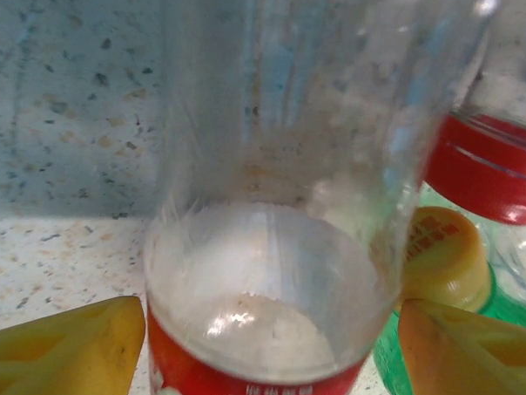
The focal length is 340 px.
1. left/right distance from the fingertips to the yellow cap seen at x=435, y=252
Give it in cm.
right by 4.5cm
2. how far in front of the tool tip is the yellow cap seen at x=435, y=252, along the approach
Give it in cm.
0.7cm
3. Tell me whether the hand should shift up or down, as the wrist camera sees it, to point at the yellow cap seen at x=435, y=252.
up
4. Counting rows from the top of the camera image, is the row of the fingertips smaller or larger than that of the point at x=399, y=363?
smaller
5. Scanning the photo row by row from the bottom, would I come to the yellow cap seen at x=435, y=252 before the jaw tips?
no
